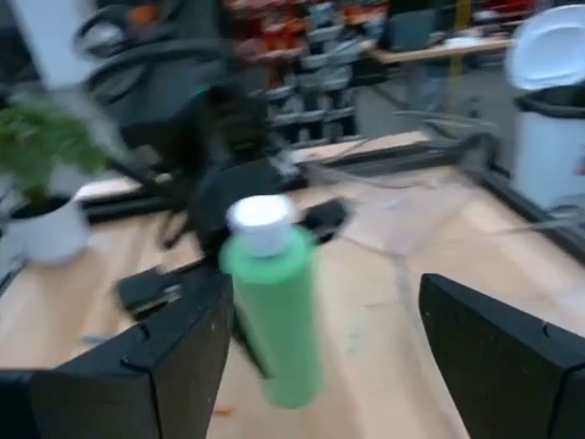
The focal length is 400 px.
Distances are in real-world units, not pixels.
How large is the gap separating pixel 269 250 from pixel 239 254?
1.9 cm

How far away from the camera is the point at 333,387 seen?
355mm

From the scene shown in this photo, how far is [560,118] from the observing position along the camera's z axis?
5.587ft

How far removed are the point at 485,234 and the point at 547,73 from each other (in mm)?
1849

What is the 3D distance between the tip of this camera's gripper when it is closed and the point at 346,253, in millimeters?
423

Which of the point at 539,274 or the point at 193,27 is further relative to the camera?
the point at 539,274

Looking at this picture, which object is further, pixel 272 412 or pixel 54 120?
pixel 54 120

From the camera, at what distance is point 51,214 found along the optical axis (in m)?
0.55

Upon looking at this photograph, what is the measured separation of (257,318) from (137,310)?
0.08 meters

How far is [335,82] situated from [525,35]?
0.94m

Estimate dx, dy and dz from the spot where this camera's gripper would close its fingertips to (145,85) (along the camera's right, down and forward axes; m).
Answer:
(-0.103, -0.104, 0.140)

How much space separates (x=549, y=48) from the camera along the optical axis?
1859 millimetres

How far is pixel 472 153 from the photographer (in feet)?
2.17

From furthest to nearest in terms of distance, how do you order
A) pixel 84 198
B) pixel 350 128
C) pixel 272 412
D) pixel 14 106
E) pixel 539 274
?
pixel 350 128 > pixel 84 198 > pixel 14 106 > pixel 539 274 > pixel 272 412

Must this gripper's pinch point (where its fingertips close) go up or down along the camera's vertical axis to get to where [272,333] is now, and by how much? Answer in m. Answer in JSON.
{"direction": "down", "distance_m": 0.055}

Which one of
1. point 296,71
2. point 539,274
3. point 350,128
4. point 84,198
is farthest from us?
point 350,128

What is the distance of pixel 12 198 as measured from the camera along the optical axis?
0.59 meters

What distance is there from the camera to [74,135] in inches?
21.30

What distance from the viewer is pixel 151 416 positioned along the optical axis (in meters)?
0.06

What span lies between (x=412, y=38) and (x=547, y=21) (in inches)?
24.50

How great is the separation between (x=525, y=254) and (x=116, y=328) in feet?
1.63

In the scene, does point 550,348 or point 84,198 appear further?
point 84,198

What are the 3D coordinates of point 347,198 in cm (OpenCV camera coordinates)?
(9.1, -3.5, 65.4)

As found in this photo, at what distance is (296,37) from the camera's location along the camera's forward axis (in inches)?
83.50

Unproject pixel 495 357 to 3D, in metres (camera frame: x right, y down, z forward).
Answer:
(0.038, 0.026, 0.074)

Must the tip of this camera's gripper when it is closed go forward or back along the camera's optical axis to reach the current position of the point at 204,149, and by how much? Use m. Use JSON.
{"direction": "forward", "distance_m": 0.170}

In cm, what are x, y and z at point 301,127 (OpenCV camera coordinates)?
(5.2, -54.6, 234.4)
